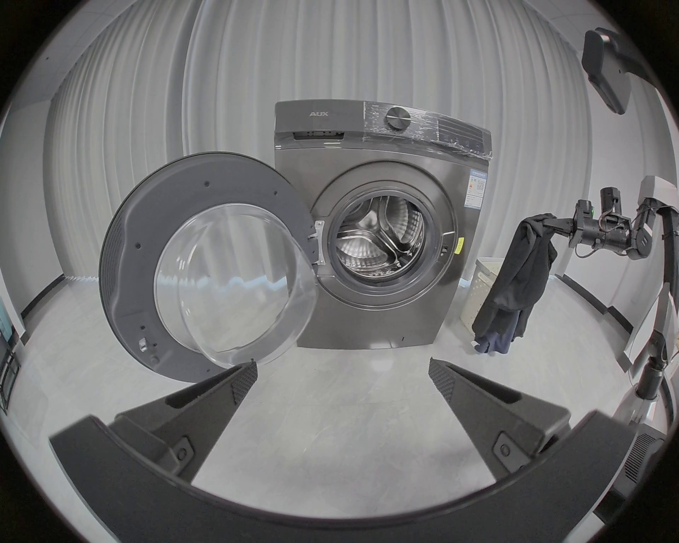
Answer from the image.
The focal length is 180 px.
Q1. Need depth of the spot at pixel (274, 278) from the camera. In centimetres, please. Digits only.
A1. 35.6

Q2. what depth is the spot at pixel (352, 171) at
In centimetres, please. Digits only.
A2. 42.2

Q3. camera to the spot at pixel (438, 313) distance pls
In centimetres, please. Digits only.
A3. 64.2

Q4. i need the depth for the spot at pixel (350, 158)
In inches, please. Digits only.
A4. 15.7

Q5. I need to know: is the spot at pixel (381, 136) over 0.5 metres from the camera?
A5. nope

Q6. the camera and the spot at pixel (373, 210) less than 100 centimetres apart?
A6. yep

